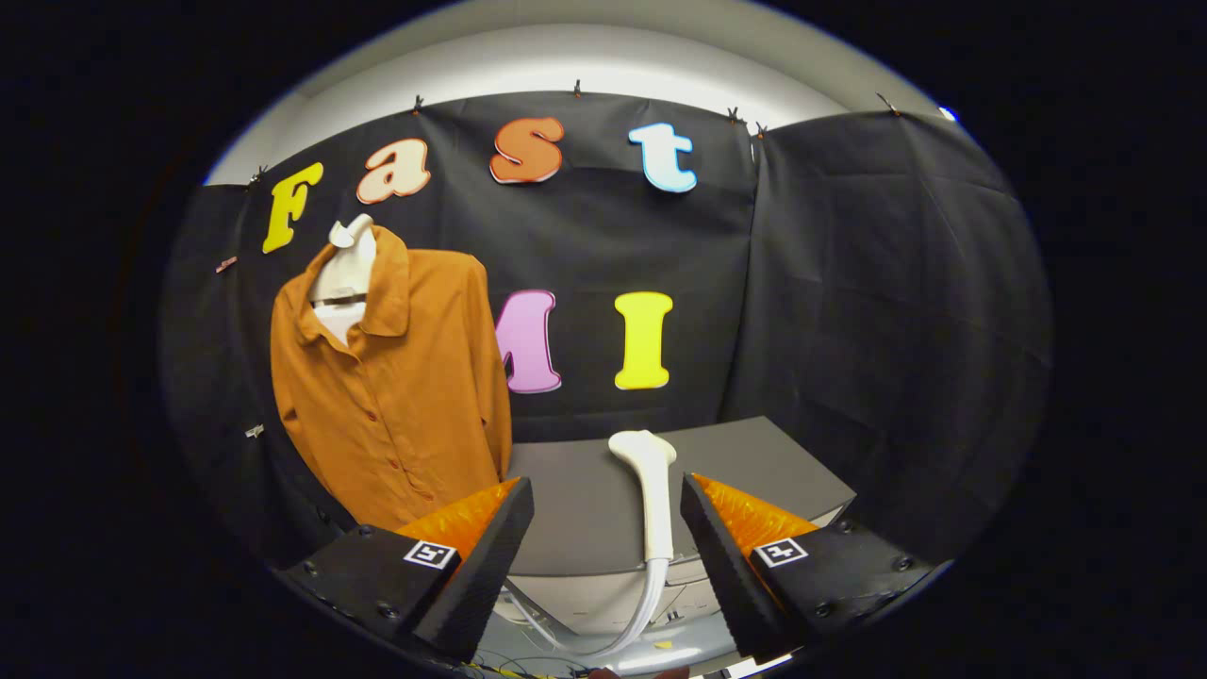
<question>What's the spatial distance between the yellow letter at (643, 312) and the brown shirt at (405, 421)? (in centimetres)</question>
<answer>67.7</answer>
